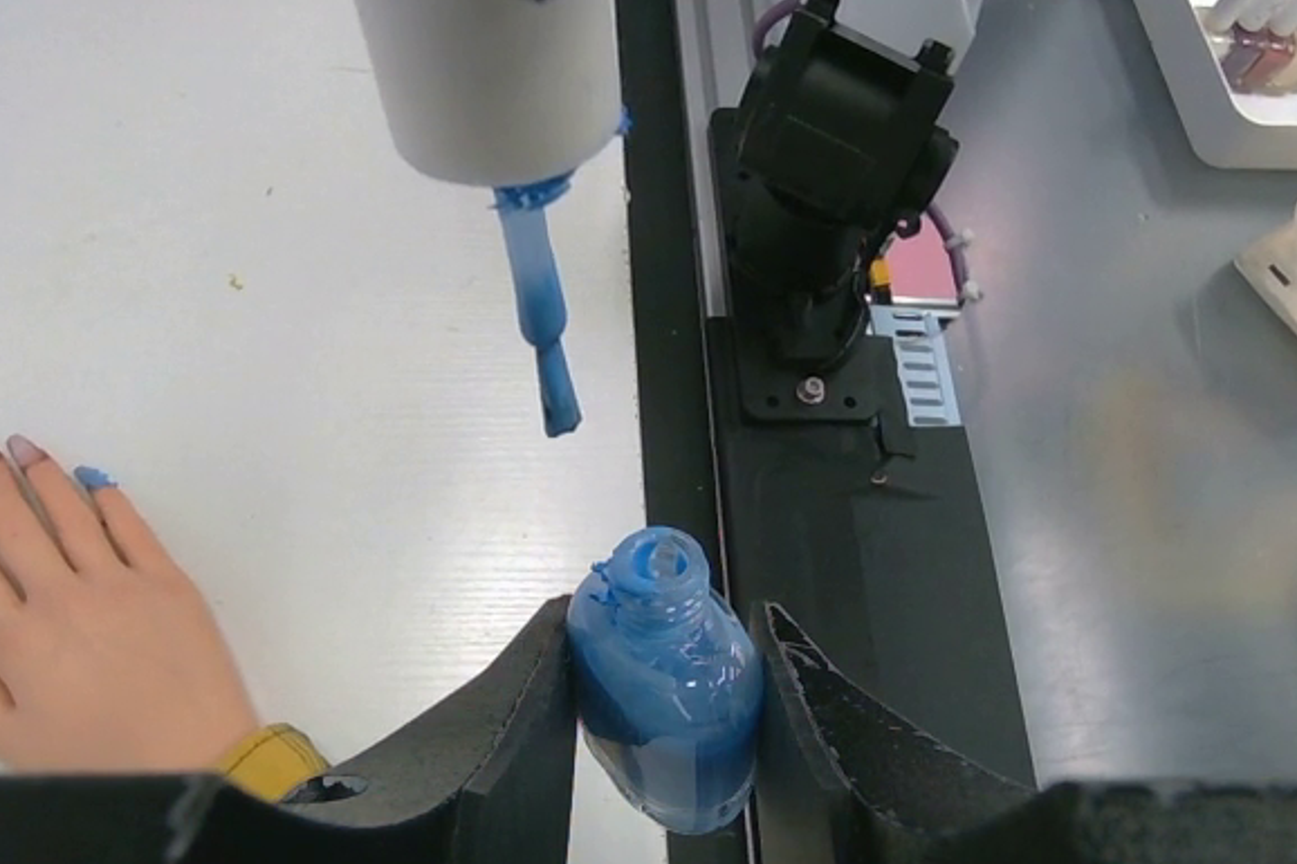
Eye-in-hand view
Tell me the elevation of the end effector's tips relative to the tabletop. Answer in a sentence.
The drop is 0.233 m.
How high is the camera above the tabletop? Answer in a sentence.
The camera is at 0.377 m.
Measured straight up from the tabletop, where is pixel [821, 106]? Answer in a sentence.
It's 0.137 m up.
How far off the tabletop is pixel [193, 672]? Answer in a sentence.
It's 0.028 m up.
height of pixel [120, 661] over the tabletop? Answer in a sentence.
It's 0.034 m up.
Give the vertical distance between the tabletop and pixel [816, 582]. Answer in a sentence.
Its height is 0.000 m.
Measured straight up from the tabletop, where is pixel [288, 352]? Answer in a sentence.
It's 0.000 m up.
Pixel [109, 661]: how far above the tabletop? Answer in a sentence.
It's 0.035 m up.
